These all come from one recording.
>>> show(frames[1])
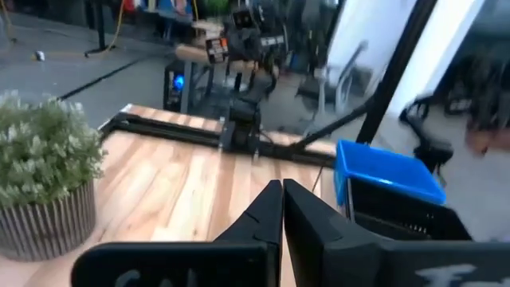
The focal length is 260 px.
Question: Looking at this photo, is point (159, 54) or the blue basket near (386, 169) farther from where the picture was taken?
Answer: Point (159, 54).

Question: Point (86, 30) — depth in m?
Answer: Approx. 4.48m.

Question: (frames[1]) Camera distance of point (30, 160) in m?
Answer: Approx. 0.31m.

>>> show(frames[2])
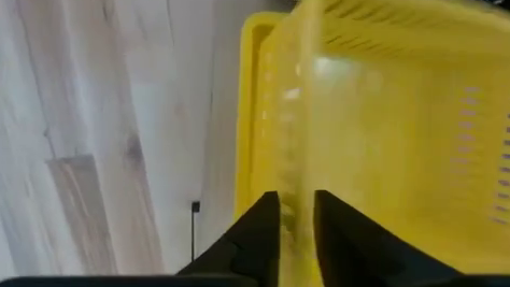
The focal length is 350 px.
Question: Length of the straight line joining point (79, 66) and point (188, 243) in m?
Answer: Approx. 0.20m.

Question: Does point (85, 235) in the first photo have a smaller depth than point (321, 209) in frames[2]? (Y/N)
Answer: N.

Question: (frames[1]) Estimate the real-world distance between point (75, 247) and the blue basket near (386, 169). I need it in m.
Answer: Approx. 0.56m.

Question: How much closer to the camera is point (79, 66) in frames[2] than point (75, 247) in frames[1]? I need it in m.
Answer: 0.10m.

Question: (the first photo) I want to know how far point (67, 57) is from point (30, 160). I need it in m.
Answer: Approx. 3.79m.

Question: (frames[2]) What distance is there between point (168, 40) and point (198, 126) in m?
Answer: Approx. 0.08m.

